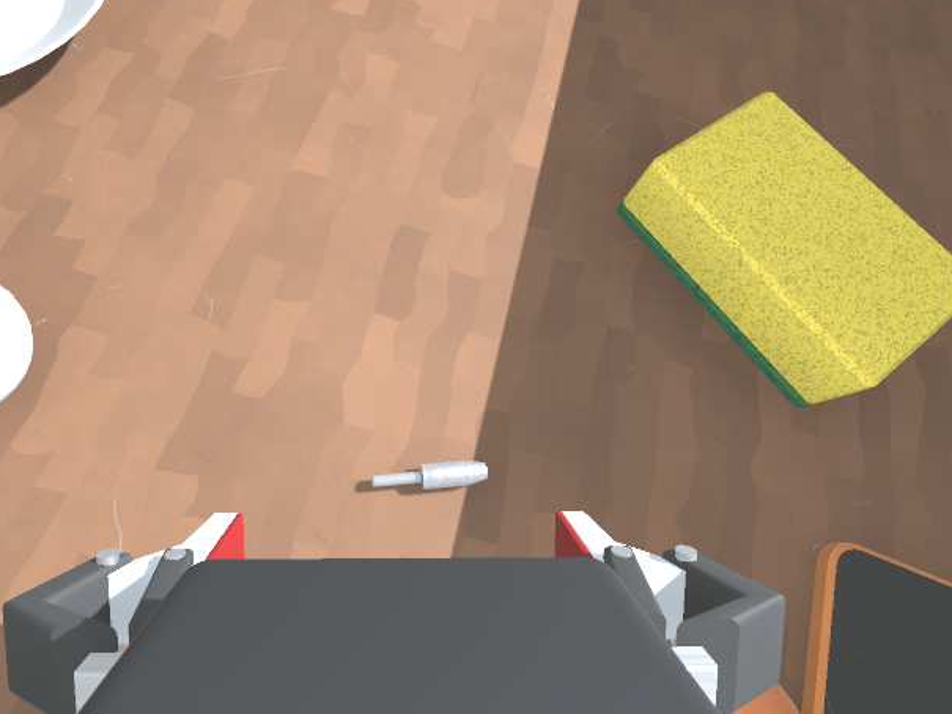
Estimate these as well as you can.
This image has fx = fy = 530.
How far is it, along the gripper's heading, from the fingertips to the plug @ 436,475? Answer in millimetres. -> Still 37 mm.
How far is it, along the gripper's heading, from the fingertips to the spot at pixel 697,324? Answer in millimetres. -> Still 78 mm.
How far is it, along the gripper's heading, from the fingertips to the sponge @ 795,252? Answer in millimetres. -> Still 54 mm.
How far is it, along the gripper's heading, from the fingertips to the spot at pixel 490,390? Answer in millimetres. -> Still 61 mm.
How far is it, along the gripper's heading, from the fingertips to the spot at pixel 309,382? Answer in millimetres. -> Still 58 mm.
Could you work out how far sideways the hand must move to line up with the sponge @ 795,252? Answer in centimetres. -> I'd say 14.8 cm right.
